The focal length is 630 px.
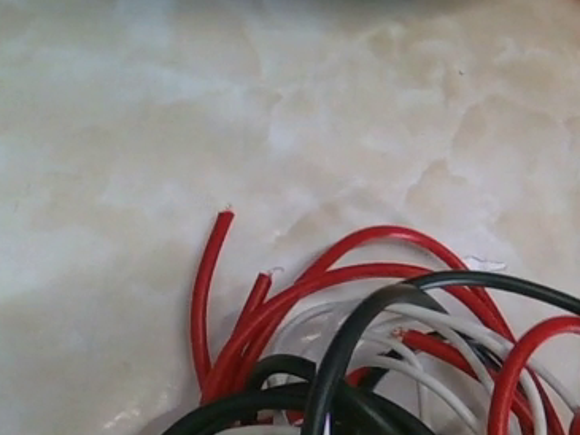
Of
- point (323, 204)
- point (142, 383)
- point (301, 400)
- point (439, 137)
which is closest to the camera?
point (301, 400)

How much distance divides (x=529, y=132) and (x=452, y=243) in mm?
50

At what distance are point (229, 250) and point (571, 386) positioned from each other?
0.328ft

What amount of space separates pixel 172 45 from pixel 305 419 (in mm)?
99

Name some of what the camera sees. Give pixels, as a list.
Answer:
- cables [447,362]

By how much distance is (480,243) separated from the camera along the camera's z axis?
0.167 metres

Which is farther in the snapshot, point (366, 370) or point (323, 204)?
point (323, 204)

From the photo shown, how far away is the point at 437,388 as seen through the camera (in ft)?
0.409

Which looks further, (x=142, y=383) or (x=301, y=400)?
(x=142, y=383)

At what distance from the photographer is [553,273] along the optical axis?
17.3 cm

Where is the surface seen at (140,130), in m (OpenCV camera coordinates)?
(-0.033, -0.019, 0.141)

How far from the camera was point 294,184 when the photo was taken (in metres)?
0.151

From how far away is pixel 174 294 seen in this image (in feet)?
0.430

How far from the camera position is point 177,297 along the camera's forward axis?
0.131 meters

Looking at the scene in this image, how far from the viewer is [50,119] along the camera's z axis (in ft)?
0.439

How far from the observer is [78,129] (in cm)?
13.5

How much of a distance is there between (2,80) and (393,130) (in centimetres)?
9.4

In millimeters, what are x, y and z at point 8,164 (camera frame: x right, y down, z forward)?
(-56, -10, 127)
